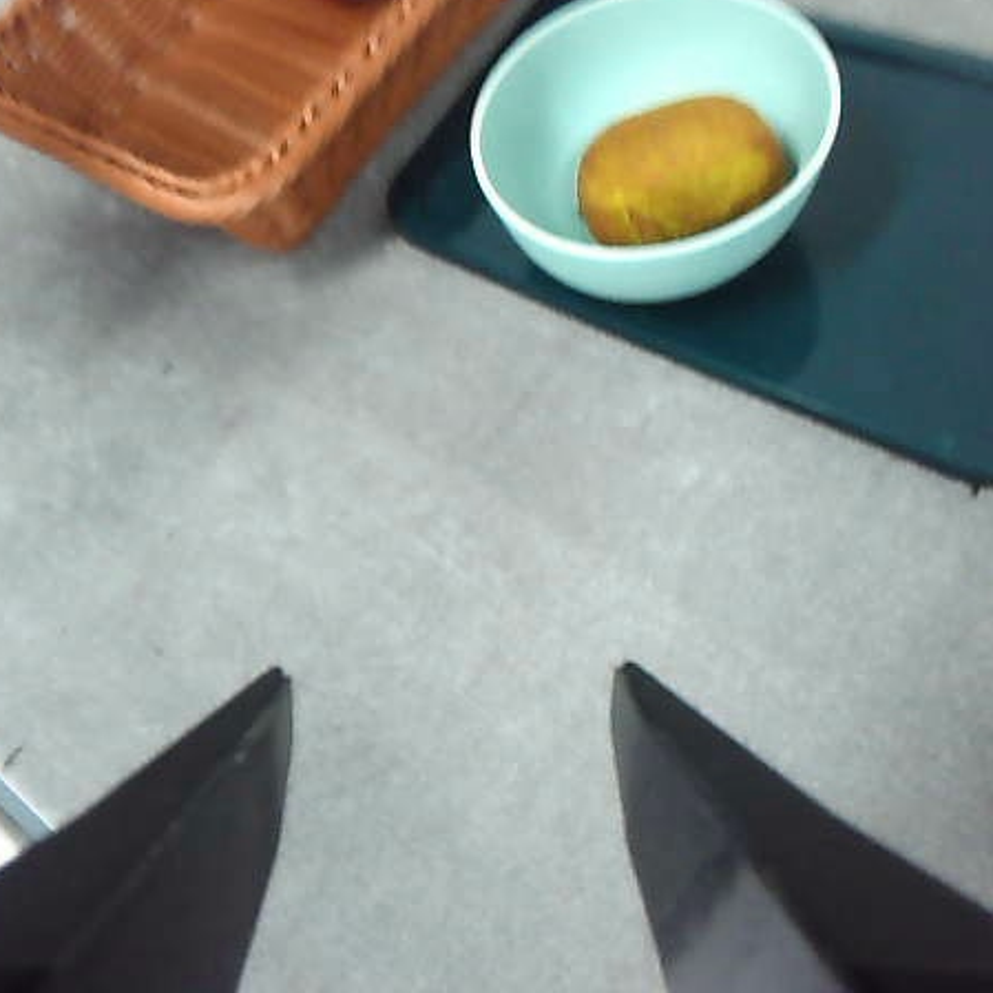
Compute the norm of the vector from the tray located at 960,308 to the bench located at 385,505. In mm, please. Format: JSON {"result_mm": 206}
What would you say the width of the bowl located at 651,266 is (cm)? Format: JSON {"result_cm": 12.2}
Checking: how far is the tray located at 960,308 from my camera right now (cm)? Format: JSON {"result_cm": 33.5}
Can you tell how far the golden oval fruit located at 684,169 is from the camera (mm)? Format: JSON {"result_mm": 335}
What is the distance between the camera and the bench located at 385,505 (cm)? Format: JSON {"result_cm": 35.7}
